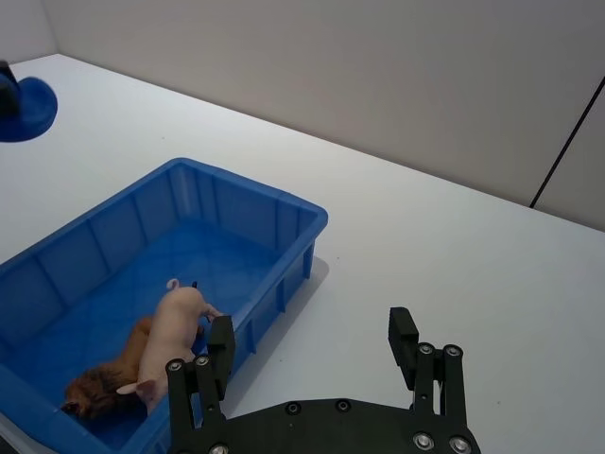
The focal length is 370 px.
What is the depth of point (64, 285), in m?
0.309
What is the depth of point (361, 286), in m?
0.366
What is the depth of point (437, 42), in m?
0.438
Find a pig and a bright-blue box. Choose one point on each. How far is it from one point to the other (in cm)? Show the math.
Pig: at (183, 305), depth ~ 27.2 cm
Bright-blue box: at (194, 221), depth ~ 41.6 cm
Difference in the image plane ~ 7.1 cm
Depth difference = 41.6 - 27.2 = 14.4 cm
Straight-line distance = sqrt(difference in the image plane**2 + depth difference**2) = sqrt(7.1**2 + 14.4**2) = 16.1 cm
